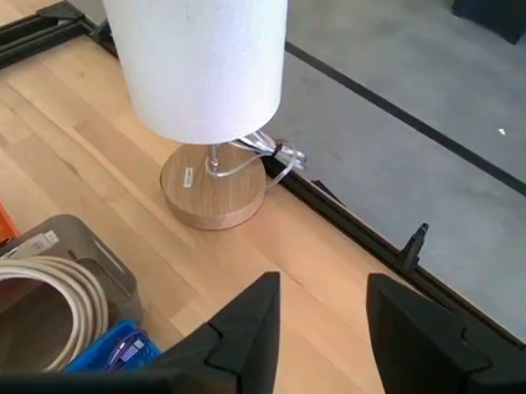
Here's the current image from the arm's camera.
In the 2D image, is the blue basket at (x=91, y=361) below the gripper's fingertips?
Yes.
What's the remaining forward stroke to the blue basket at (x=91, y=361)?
Around 0.22 m forward.
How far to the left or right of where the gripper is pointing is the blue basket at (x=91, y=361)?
It's 0.20 m left.
